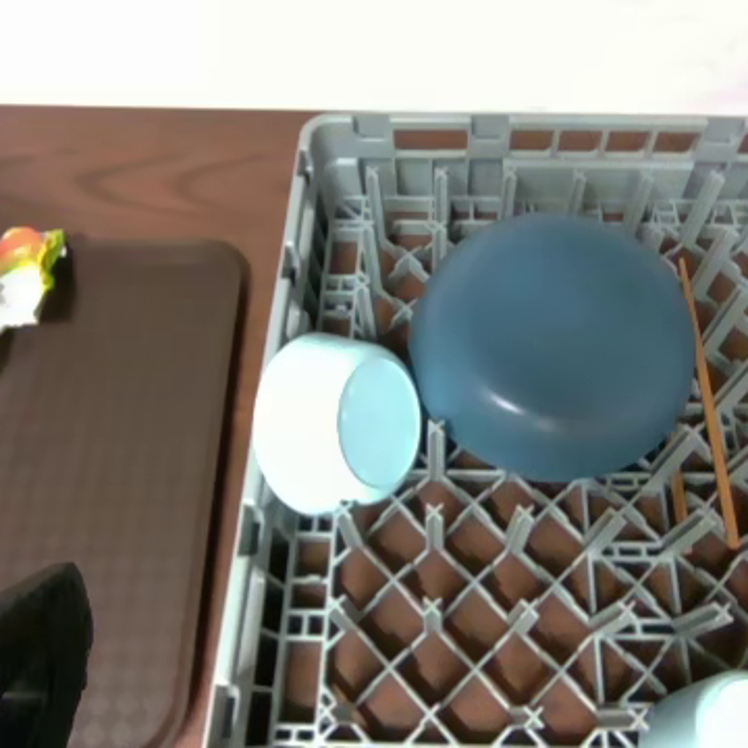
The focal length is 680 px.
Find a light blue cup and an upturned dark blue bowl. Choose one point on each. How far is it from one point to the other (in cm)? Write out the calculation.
Light blue cup: at (335, 422), depth ≈ 39.4 cm
Upturned dark blue bowl: at (553, 341), depth ≈ 43.0 cm
Offset across the image ≈ 14.2 cm
Depth offset = 43.0 − 39.4 = 3.6 cm
Total distance = √(offset across the image² + depth offset²) = √(14.2² + 3.6²) = 14.6 cm
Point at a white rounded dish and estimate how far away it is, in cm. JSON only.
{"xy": [719, 713], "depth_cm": 31.8}
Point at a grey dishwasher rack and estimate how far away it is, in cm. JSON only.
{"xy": [607, 136], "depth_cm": 55.1}
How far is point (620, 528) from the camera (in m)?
0.46
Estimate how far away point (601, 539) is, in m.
0.46
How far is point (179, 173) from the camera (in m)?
0.65
